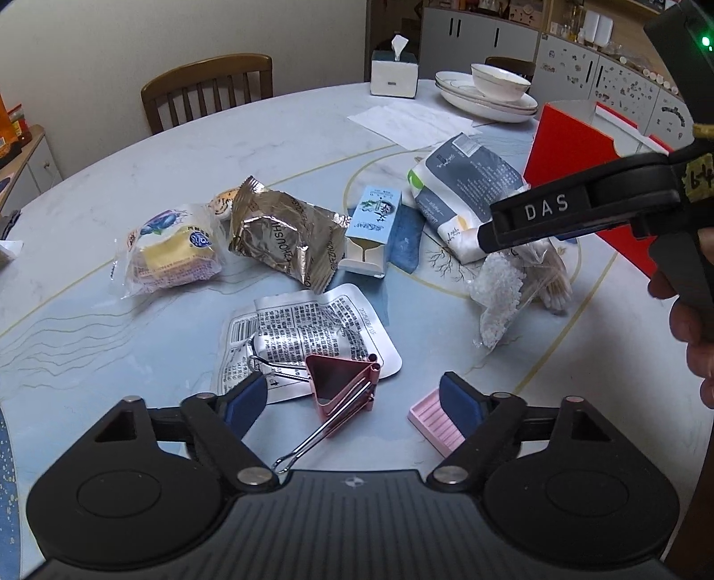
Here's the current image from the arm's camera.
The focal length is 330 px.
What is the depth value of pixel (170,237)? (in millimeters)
Close to 208 millimeters.
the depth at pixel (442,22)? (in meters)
I'd estimate 1.819 meters.
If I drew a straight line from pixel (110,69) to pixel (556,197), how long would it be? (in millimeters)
About 1205 millimeters, straight-line.
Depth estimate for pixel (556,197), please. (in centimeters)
10.7 centimeters, roughly.
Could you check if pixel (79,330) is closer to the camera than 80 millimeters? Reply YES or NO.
NO
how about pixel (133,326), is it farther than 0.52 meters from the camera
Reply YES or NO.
NO
